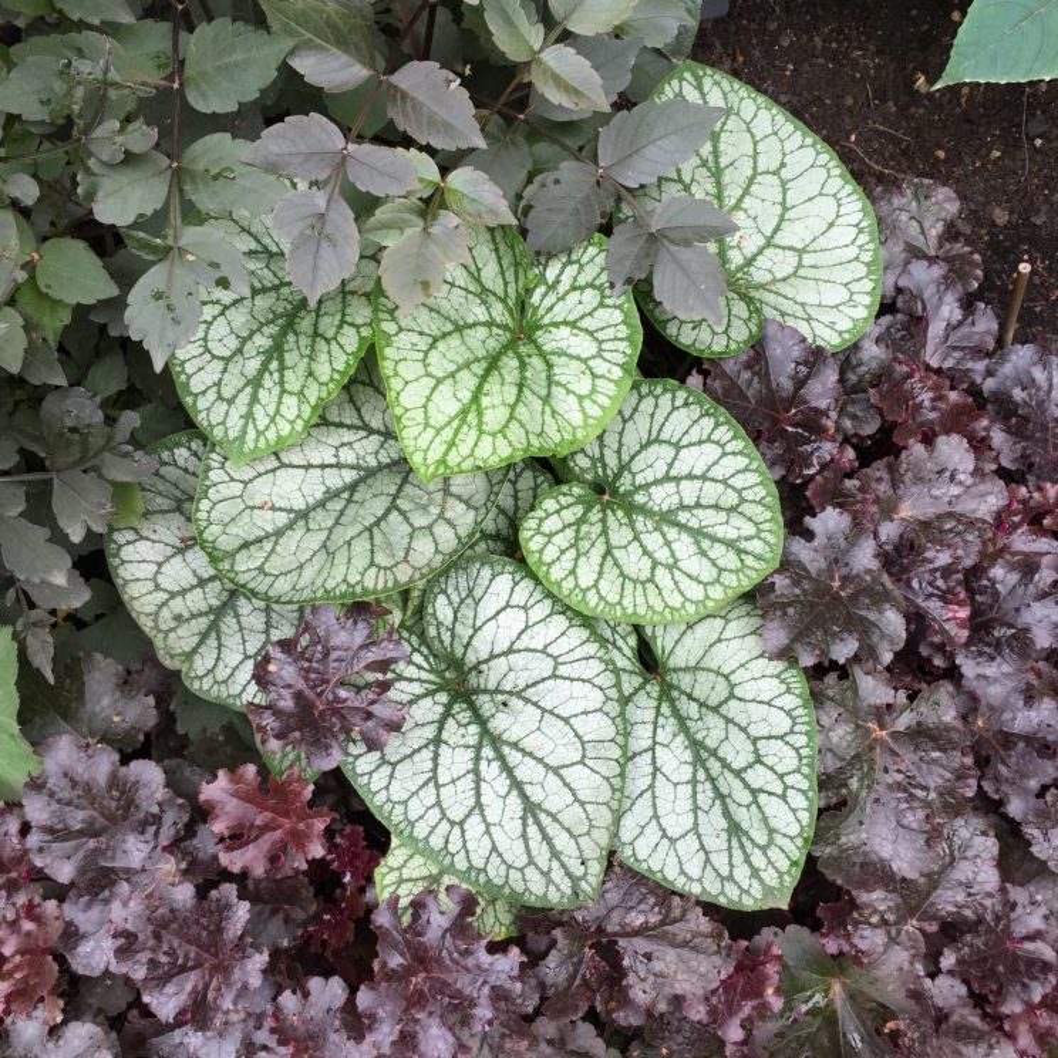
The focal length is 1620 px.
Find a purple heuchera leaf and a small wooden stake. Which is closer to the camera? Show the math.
Purple heuchera leaf: at (632, 954), depth ≈ 68.5 cm
Small wooden stake: at (1016, 303), depth ≈ 78.8 cm
Comparison: 68.5 < 78.8
Answer: purple heuchera leaf
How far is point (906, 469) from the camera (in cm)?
71.6
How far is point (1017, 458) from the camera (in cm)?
75.4
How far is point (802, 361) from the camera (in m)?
0.711
